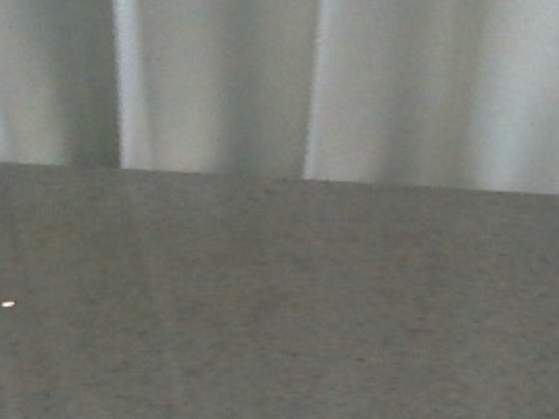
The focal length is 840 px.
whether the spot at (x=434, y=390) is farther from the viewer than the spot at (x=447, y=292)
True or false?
false
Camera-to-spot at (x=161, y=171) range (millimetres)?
724 mm
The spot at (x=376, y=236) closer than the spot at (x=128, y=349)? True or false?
false
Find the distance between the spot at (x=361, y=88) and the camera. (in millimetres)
648 mm
